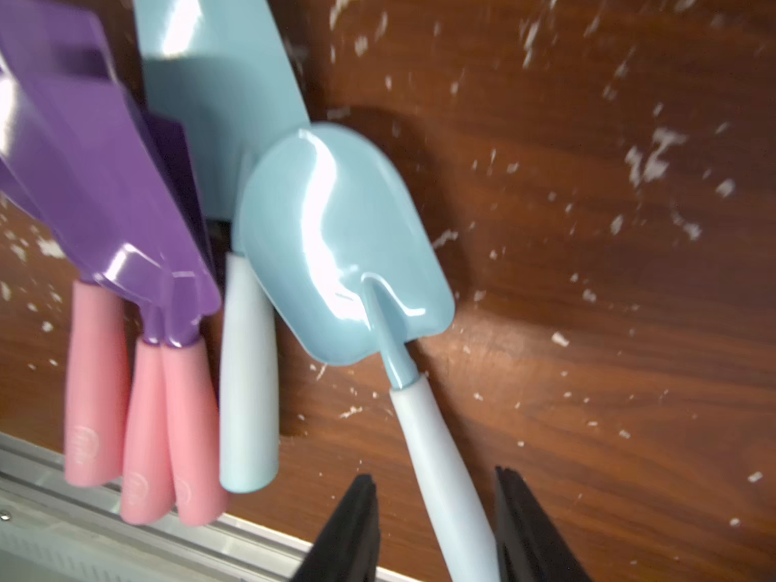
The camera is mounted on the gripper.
Tell me the up/down offset of the shovel seen at 328,231 relative to the end effector's line of sight in the wrist image. [inches]
=> Up by 1.8 in.
How far forward must the end effector still travel before its fingertips draw even with the shovel seen at 328,231, in inches?
=> 3.0 in.
Is the shovel seen at 328,231 left or right of the gripper, and by how much, in inches?
=> Left by 1.4 in.
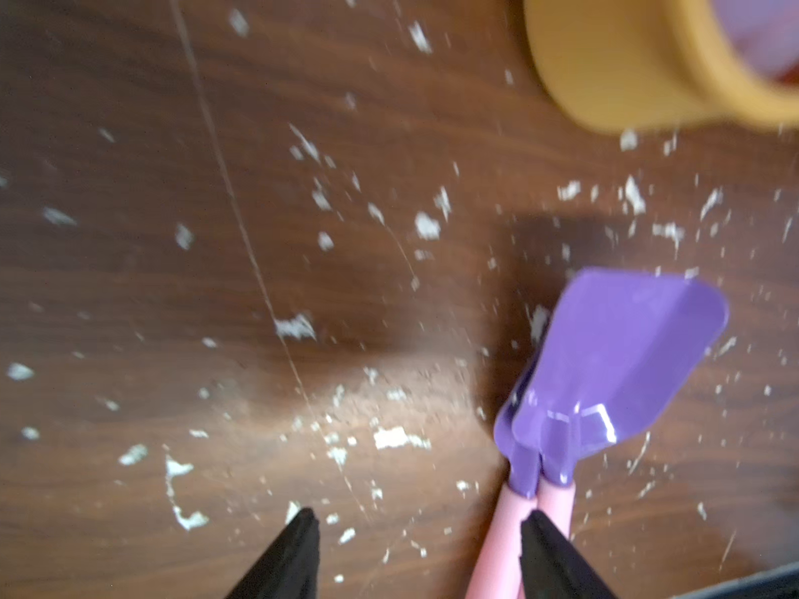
Tell me the up/down offset of the purple shovel relative to the end effector's line of sight in the wrist image. [inches]
=> Up by 0.8 in.
How far forward must the end effector still travel before its fingertips draw even with the pink handle seen at 494,581, in inches?
=> 1.2 in.
Is the pink handle seen at 494,581 left or right of the gripper, and by how much, in inches?
=> Right by 1.5 in.
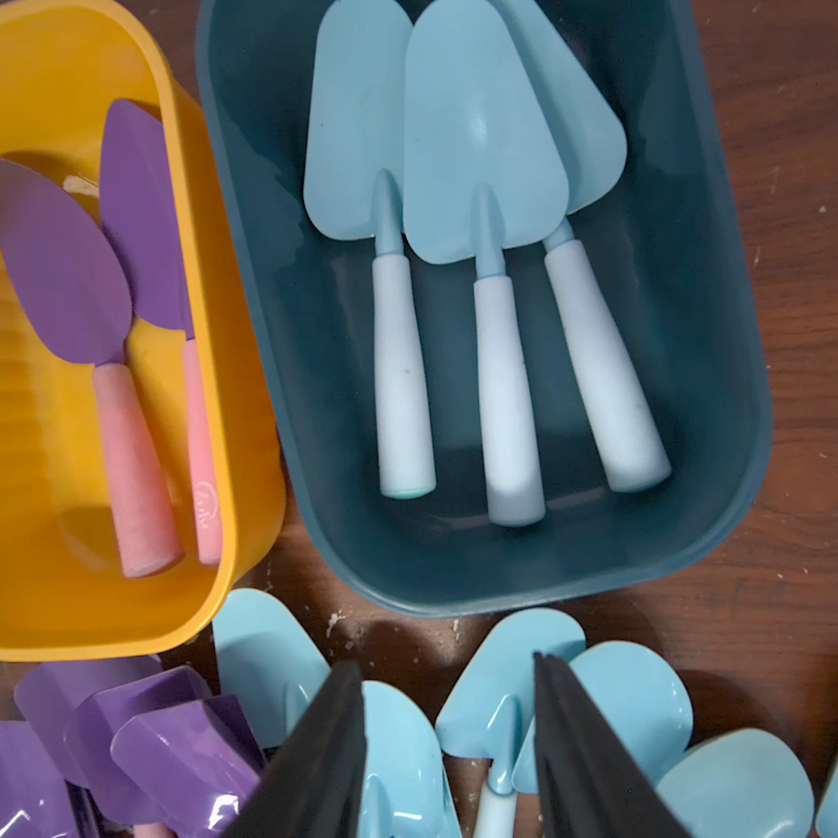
Tell me the up/down offset of the shovel seen at 487,184 relative to the end effector's line of sight in the wrist image. [inches]
=> Up by 3.2 in.
How far forward must the end effector still travel before its fingertips draw even with the shovel seen at 487,184, in inches?
=> 6.2 in.
Is the shovel seen at 487,184 left or right of the gripper, and by how much, in inches?
=> Right by 1.1 in.
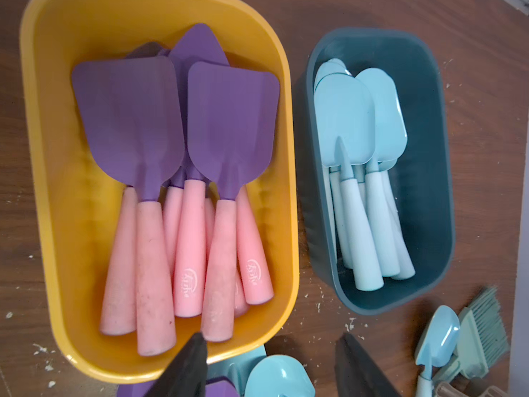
Tell me the up/down offset of the purple shovel seen at 231,95 relative to the end effector's line of sight in the wrist image. [inches]
=> Up by 2.6 in.
How far forward must the end effector still travel before its fingertips draw even with the purple shovel seen at 231,95, in inches?
=> 5.9 in.
Is the yellow box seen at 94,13 left or right of the gripper, and by how much, in inches?
=> Left by 4.6 in.
